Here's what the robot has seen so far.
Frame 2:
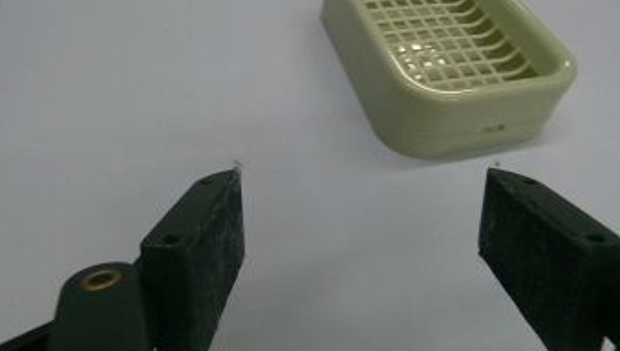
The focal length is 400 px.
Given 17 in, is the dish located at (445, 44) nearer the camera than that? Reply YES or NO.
YES
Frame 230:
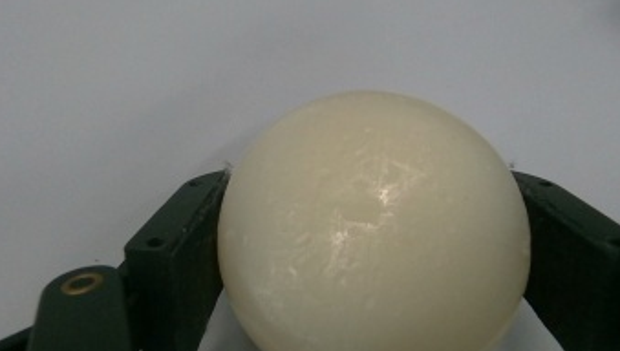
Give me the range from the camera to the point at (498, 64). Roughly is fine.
That's 5 in.
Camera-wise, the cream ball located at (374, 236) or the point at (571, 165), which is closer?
The cream ball located at (374, 236) is closest.
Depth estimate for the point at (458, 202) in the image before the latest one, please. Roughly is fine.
It's 6 in away.
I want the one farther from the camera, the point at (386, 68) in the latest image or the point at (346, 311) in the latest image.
The point at (386, 68) in the latest image.
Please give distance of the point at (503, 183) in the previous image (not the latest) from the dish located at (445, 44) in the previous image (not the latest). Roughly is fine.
Approximately 5 in.
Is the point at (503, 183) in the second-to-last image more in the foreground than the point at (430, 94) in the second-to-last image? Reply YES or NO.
YES
